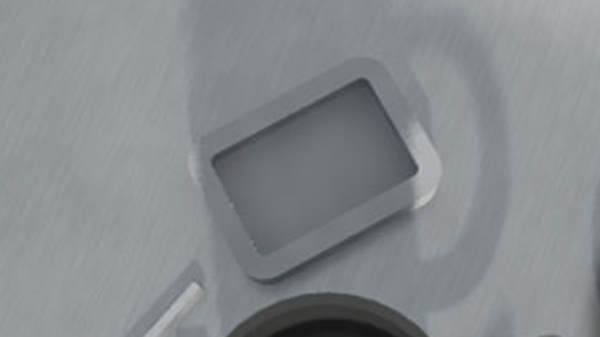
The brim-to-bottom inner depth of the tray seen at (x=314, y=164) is 9 mm.
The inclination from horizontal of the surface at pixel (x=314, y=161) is 0°.
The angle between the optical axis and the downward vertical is 14°.
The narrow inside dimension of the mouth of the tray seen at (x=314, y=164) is 39 mm.
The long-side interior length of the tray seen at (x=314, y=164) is 61 mm.
